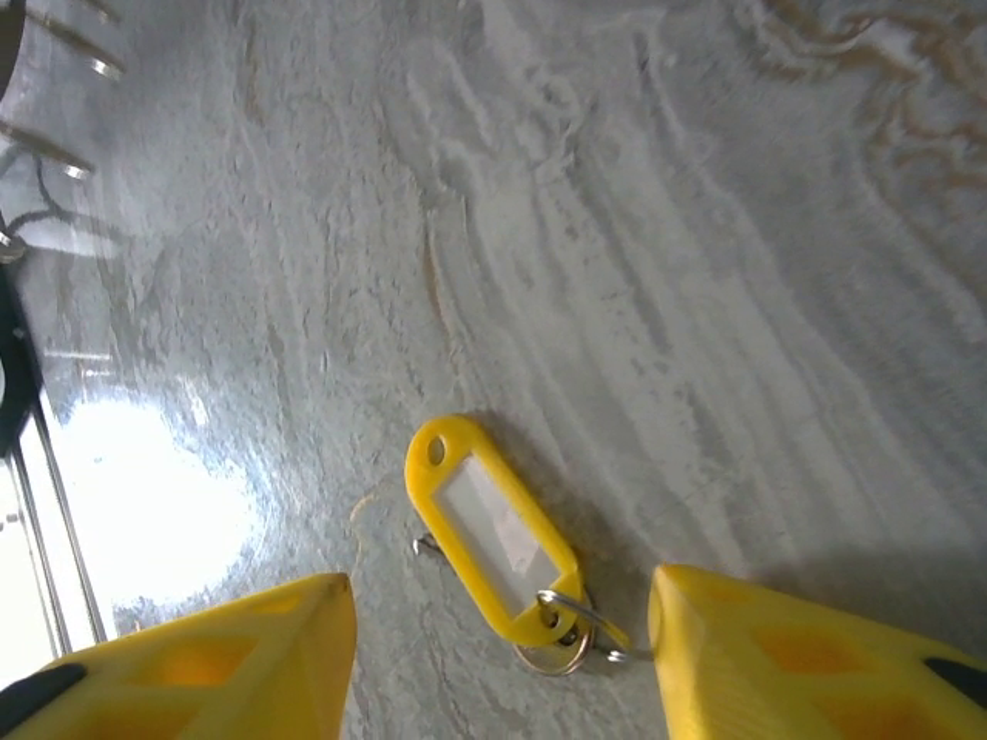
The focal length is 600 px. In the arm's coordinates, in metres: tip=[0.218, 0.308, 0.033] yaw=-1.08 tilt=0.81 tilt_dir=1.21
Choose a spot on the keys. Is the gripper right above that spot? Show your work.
Keys: pixel (491, 538)
Spot straight below the gripper: (551, 580)
Offset right in the image ≈ -0.014 m
Offset up in the image ≈ 0.006 m
Image right, in the arm's axes = (cos(yaw), sin(yaw)) = (cos(-1.08), sin(-1.08)) = (0.471, -0.882)
Image up, in the arm's axes = (-sin(yaw), cos(yaw)) = (0.882, 0.471)
Move = offset right × image right + offset up × image up = -0.014 × (0.471, -0.882) + 0.006 × (0.882, 0.471) = (-0.001, 0.015) m
New position = tip + move = (0.218, 0.308) + (-0.001, 0.015) = (0.217, 0.323) m
Distance to move = √((-0.001)² + 0.015²) = 0.015 m
Lined up (within 0.02 m)? 0.015 < 0.02, so yes
